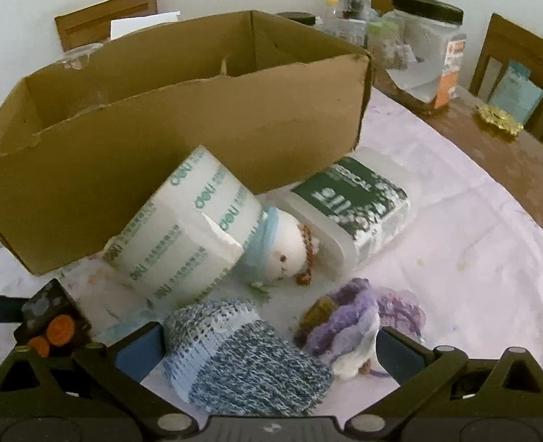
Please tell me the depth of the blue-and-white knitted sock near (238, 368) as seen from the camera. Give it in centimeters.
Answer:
~11.7 cm
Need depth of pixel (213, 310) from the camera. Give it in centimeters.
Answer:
~12.9 cm
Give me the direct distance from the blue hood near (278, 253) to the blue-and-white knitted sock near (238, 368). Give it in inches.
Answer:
~2.8 in
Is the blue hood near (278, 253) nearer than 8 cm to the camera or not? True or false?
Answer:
false
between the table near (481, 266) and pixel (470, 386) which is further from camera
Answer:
the table near (481, 266)
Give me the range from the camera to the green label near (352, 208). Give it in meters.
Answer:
~0.187 m
